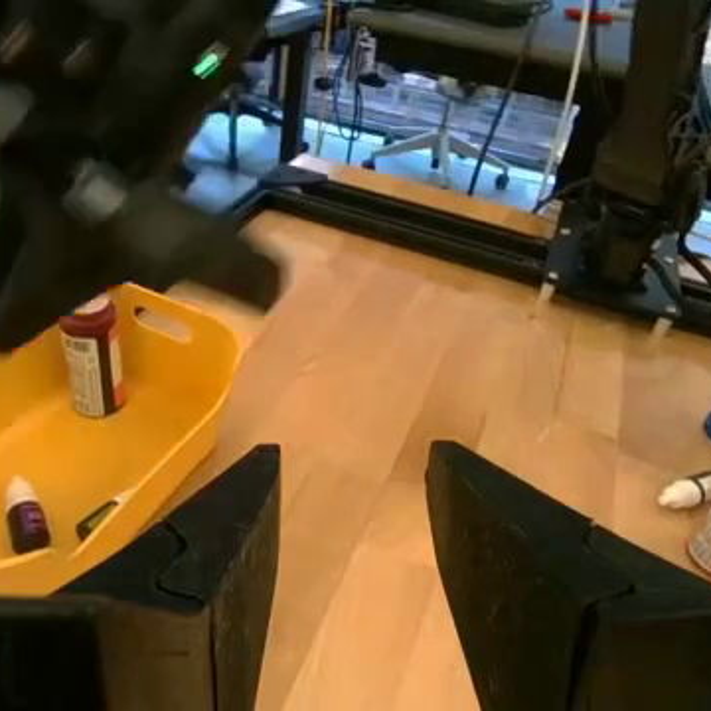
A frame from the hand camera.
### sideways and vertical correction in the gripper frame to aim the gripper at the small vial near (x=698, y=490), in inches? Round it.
right by 10 inches and down by 6 inches

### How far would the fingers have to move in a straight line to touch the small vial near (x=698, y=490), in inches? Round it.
around 16 inches

